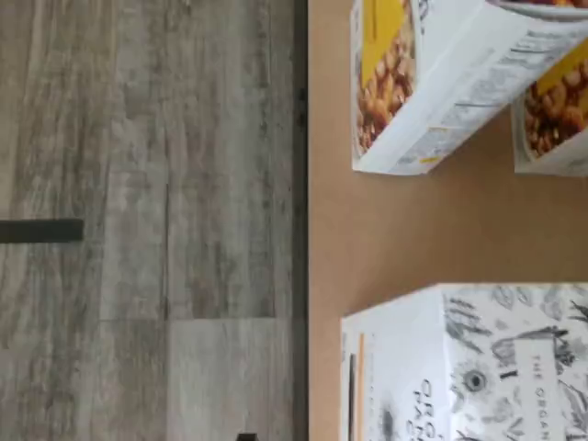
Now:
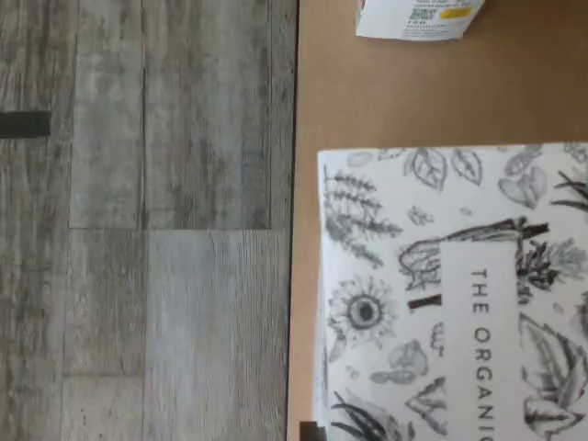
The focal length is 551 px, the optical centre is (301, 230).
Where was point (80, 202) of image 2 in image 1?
[109, 297]
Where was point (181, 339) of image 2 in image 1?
[198, 417]
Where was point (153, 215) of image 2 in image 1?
[174, 307]
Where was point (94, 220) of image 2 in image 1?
[121, 313]
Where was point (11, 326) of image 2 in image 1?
[41, 412]
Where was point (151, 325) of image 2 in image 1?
[171, 406]
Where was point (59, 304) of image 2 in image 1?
[87, 389]
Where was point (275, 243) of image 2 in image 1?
[277, 328]
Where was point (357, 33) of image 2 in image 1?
[354, 168]
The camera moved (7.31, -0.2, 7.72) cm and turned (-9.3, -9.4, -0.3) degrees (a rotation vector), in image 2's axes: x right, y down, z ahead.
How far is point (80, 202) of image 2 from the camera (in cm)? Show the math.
Match in image 1: (109, 297)
Lens distortion: small
Corrected for the turn = (109, 297) rotated by (9.3, 9.4, 0.3) degrees = (207, 205)
Shift in x = 207 − 80 = 127 px
Pixels from centre = 207 − 301 = -94 px
Depth = (focal length × move right − pixels from centre × move ahead) / shift = (551 × 7.31 − (-94) × 7.72) / 127 = (4027.81 − (-725.68)) / 127 = 4753.49 / 127 = 37.4 cm
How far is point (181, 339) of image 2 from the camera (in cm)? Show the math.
Match in image 1: (198, 417)
Lens distortion: small
Corrected for the turn = (198, 417) rotated by (9.3, 9.4, 0.3) degrees = (291, 319)
Shift in x = 291 − 181 = 110 px
Pixels from centre = 291 − 301 = -10 px
Depth = (focal length × move right − pixels from centre × move ahead) / shift = (551 × 7.31 − (-10) × 7.72) / 110 = (4027.81 − (-77.2)) / 110 = 4105.01 / 110 = 37.3 cm
